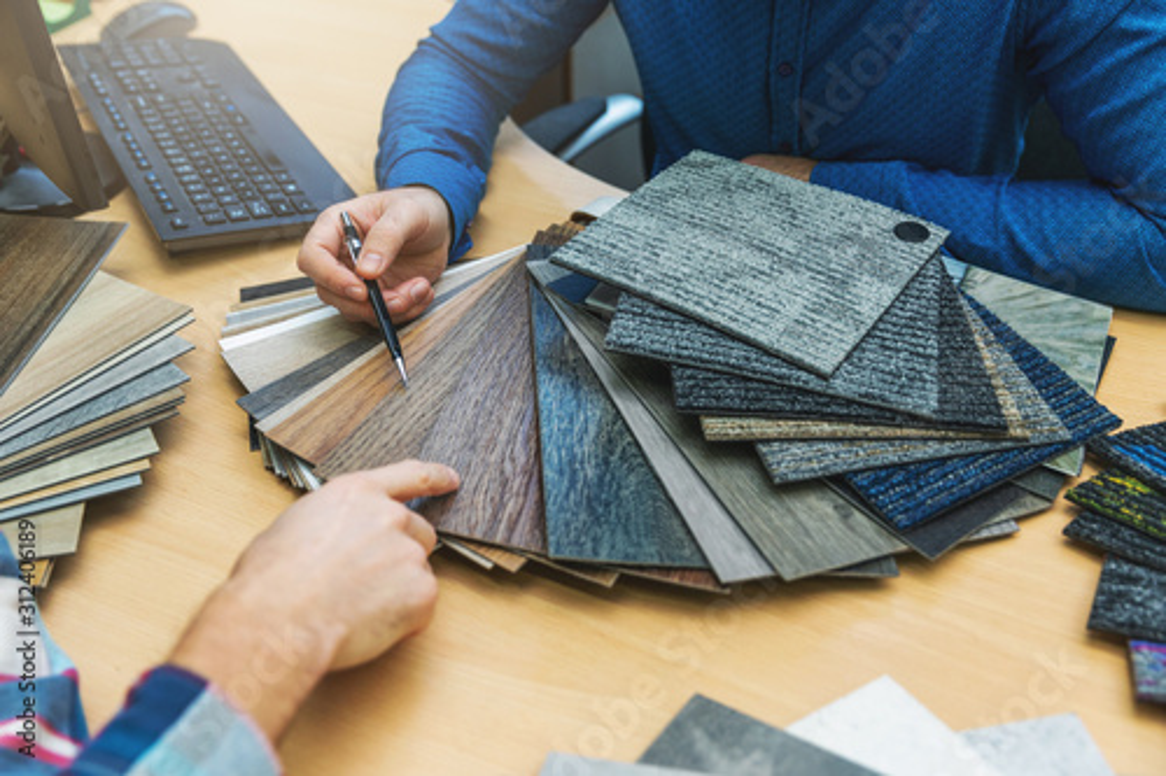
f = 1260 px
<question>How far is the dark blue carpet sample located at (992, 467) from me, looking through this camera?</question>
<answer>67.0 cm.</answer>
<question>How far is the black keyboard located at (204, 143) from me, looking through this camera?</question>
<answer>97.0 cm.</answer>
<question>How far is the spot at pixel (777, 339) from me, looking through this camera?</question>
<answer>67.8 cm.</answer>
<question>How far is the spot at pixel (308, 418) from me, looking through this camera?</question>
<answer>70.3 cm.</answer>
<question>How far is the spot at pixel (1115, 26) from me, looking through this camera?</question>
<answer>82.5 cm.</answer>
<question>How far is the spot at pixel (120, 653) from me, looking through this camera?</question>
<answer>62.1 cm.</answer>
